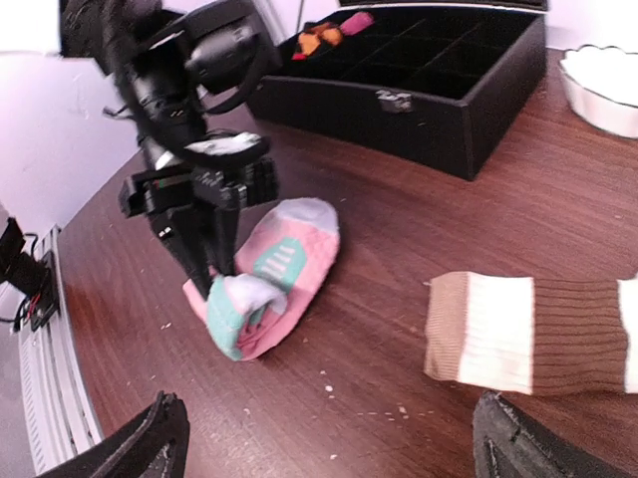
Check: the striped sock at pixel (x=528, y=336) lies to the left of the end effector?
no
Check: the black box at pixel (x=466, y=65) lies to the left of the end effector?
no
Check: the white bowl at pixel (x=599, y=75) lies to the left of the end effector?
no
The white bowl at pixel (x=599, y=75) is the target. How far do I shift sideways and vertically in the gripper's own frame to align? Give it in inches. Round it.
12 in right and 6 in up
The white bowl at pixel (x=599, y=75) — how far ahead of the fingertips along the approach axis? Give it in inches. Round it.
10 in
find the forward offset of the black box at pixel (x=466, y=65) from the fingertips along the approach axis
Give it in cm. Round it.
31 cm
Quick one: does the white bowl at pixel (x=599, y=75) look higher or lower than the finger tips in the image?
higher
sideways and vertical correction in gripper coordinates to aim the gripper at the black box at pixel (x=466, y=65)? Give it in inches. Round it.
6 in right and 5 in up
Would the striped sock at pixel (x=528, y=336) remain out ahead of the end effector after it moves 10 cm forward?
no
